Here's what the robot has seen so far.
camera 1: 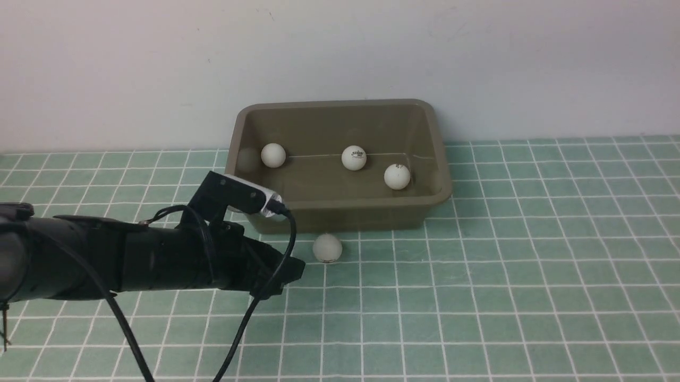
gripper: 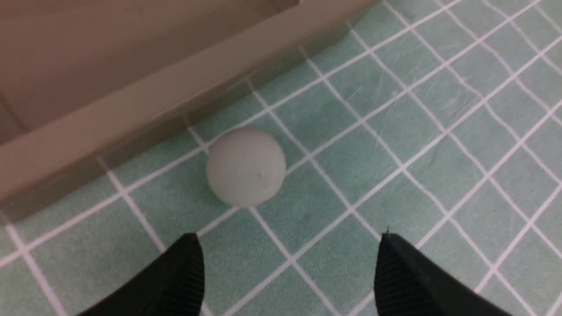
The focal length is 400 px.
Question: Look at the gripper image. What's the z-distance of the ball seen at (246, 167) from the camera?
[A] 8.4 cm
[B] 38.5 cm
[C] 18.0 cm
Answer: [C] 18.0 cm

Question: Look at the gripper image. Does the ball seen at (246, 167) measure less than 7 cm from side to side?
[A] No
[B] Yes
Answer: [B] Yes

